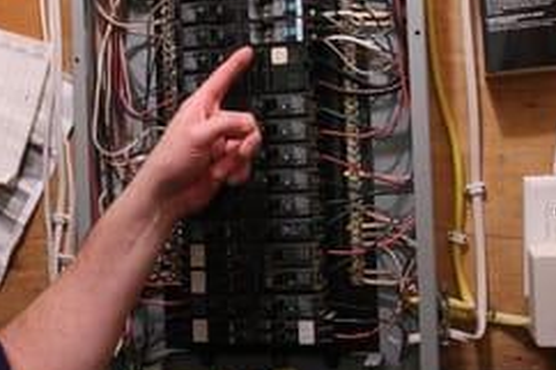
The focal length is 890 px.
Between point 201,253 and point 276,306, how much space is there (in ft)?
0.41

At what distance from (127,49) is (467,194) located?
0.55 meters

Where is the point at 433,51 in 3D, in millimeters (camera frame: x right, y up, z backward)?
(217, 191, -1302)

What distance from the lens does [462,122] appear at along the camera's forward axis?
131 centimetres

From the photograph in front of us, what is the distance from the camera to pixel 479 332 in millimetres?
1277

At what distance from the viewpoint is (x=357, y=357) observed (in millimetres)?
1289

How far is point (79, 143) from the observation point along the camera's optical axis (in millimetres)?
1250

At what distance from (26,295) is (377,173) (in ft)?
2.05

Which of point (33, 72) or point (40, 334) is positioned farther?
point (33, 72)

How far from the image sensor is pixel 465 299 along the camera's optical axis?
130cm

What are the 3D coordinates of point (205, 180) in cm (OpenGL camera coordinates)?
(-10, 1, -115)

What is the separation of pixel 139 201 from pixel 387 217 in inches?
14.4

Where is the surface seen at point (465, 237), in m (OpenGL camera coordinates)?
(0.26, -0.07, -1.30)

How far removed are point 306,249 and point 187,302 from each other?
0.62 ft

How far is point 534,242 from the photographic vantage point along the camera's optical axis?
4.10 feet

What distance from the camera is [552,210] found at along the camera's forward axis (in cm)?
125

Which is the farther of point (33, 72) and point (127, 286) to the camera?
point (33, 72)

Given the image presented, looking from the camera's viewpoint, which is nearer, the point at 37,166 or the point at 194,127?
the point at 194,127

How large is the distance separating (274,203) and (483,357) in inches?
14.8

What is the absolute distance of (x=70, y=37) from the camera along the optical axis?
57.1 inches

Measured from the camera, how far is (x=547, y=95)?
1293 mm
